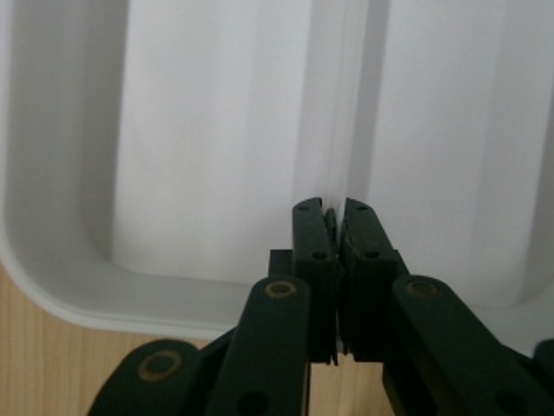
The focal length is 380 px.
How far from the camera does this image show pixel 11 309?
0.311 m

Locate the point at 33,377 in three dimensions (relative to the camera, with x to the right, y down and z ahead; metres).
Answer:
(-0.199, 0.138, 0.313)

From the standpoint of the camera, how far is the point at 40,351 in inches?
12.17

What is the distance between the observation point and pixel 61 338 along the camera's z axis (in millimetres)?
304

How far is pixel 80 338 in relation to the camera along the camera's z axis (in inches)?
11.84

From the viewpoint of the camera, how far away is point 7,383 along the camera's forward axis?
0.318 m

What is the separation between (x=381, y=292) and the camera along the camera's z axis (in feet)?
0.255

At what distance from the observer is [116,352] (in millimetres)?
296

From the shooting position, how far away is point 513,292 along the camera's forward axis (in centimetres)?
19.0

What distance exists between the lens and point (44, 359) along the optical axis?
309 mm

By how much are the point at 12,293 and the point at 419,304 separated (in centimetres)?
34.5

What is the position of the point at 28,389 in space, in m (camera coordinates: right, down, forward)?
(-0.204, 0.149, 0.315)

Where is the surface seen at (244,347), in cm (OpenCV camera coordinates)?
(-0.5, 2.1, 5.7)
